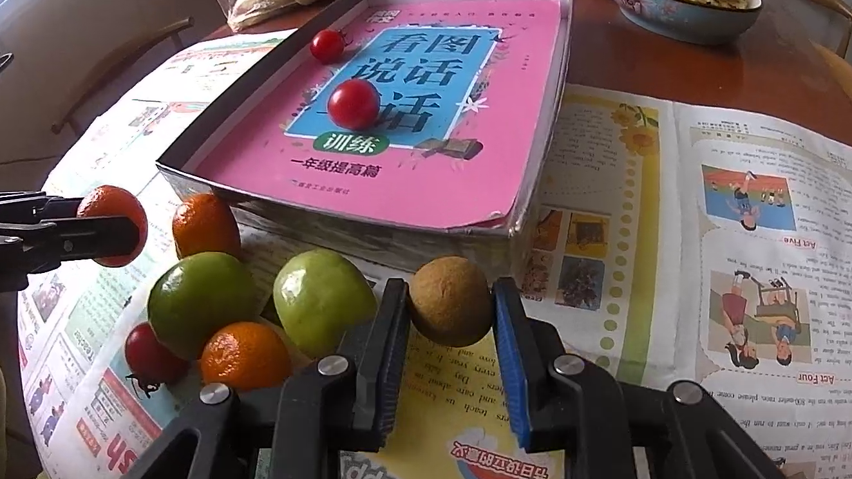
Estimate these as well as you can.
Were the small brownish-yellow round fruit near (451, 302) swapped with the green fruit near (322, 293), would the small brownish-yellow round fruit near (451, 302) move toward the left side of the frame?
yes

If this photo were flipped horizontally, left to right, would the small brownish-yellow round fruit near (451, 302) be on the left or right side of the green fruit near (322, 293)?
left

